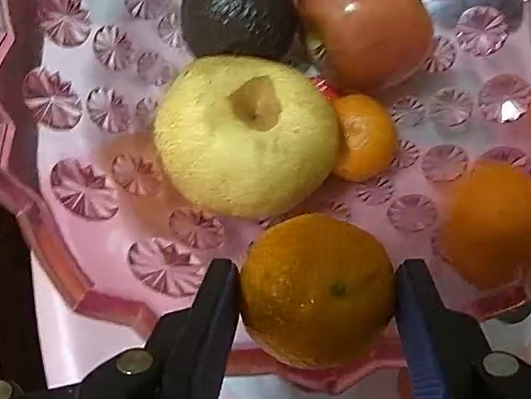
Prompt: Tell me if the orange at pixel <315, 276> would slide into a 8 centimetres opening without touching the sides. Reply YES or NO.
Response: YES

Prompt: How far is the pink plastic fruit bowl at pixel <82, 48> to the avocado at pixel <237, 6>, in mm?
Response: 75 millimetres

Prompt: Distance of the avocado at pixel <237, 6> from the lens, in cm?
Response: 20.4 centimetres

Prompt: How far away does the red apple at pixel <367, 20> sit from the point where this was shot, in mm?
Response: 209 millimetres

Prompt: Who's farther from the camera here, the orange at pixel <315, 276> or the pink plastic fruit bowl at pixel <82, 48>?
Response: The pink plastic fruit bowl

